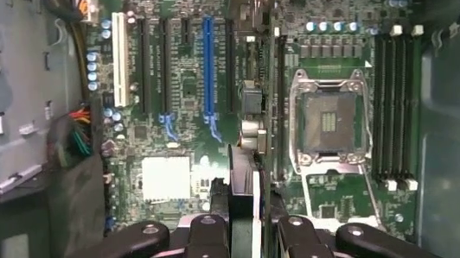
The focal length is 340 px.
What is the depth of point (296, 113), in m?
0.330
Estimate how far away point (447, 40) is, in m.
0.295
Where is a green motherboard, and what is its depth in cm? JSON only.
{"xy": [173, 130], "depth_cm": 32.8}
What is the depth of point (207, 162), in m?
0.331
